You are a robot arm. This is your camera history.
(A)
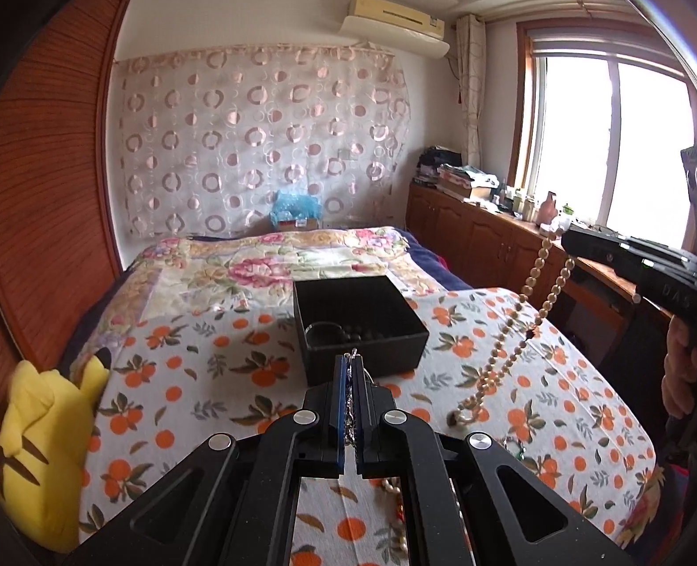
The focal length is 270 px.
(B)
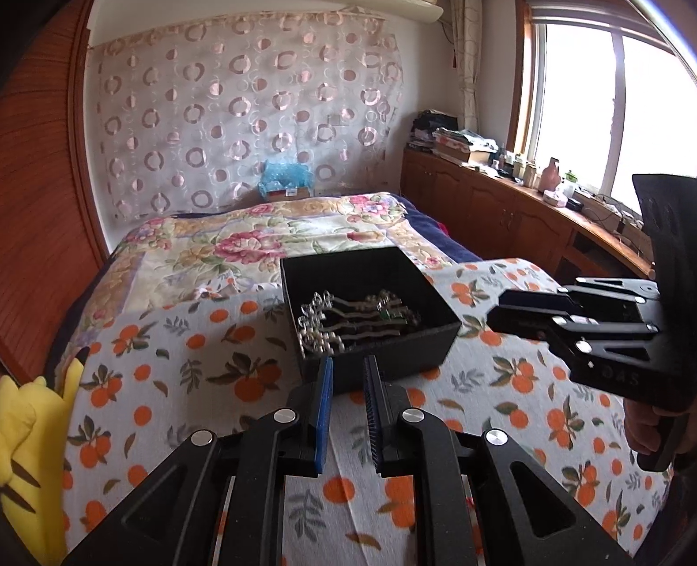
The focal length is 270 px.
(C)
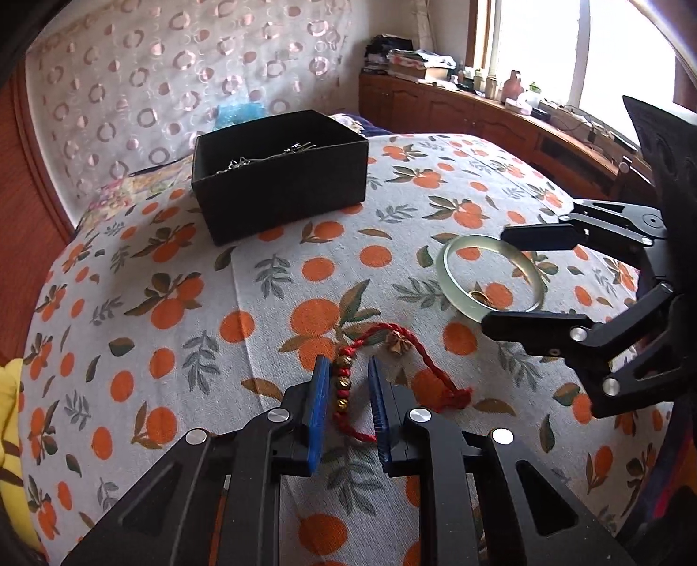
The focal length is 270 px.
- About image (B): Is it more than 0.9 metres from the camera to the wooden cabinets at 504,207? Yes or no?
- yes
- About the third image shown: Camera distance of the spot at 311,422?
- around 0.07 metres
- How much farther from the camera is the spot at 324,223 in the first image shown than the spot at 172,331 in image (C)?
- 2.00 metres
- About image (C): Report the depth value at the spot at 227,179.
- around 0.15 metres
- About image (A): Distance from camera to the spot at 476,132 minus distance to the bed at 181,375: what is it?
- around 1.50 metres
